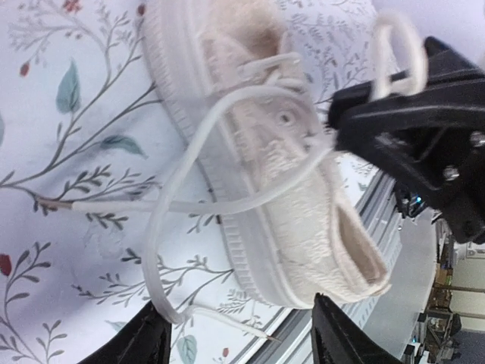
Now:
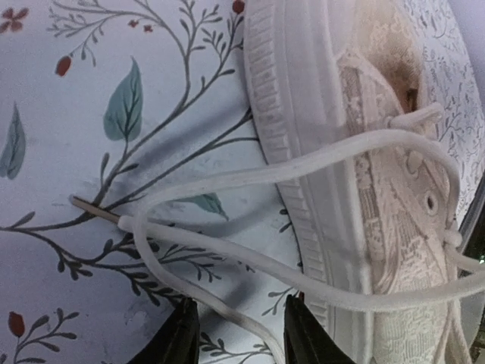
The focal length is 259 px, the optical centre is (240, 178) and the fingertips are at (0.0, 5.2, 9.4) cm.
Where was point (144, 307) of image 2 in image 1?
[96, 230]
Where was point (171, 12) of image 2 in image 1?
[93, 22]
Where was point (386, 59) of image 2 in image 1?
[255, 28]
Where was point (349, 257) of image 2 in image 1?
[231, 167]
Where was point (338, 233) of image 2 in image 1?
[219, 150]
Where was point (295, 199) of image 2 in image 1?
[190, 136]
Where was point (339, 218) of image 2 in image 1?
[215, 137]
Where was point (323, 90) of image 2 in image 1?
[191, 57]
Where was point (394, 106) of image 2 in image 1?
[246, 58]
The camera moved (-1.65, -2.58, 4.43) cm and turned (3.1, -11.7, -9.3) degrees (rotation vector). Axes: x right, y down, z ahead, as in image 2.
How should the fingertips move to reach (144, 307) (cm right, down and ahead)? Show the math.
Match in image 1: (96, 230)
Lens distortion: too large to triangulate
Estimated depth ≈ 8.7 cm
Right of the camera ≈ -3.7 cm
Down from the camera ≈ 5.0 cm
From the fingertips = (right, down, depth) − fingertips = (-3.7, 5.0, 8.7) − (0.0, 5.2, 9.4) = (-3.7, -0.2, -0.7) cm
Is that point where the fingertips would close? maybe
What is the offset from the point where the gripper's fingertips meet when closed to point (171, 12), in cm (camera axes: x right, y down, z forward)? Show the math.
Match in image 1: (93, 22)
Lens distortion: too large to triangulate
Estimated depth ≈ 9.2 cm
Right of the camera ≈ -2.9 cm
Down from the camera ≈ -7.0 cm
From the fingertips = (right, down, depth) − fingertips = (-2.9, -7.0, 9.2) − (0.0, 5.2, 9.4) = (-2.9, -12.2, -0.2) cm
Is that point where the fingertips would close? no
